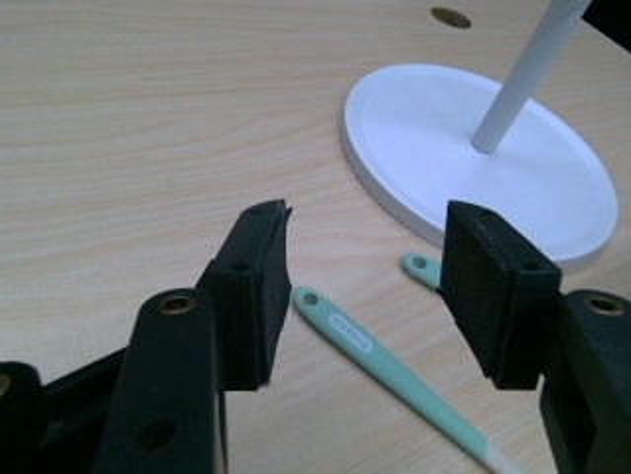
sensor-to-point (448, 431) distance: 179mm
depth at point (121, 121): 266mm
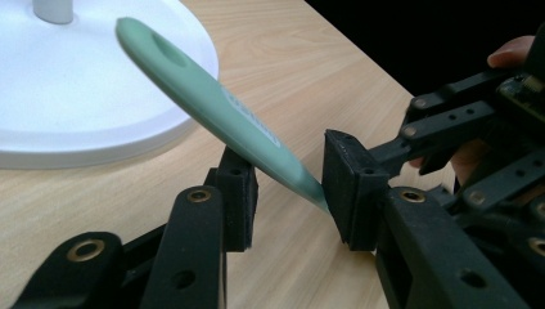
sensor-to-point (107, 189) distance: 134mm
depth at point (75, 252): 57mm
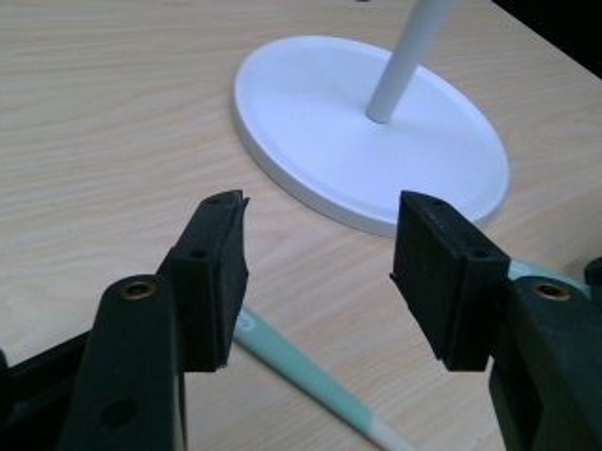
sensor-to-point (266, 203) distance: 234mm
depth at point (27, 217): 190mm
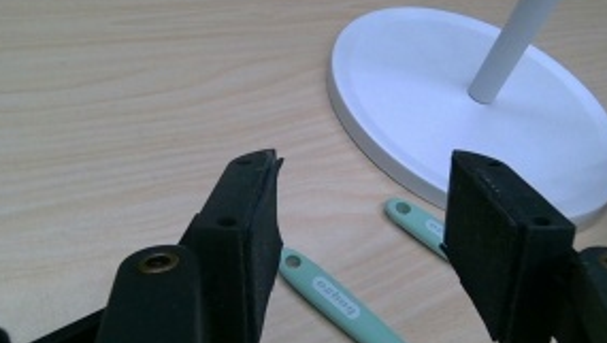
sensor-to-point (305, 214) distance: 231mm
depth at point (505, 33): 276mm
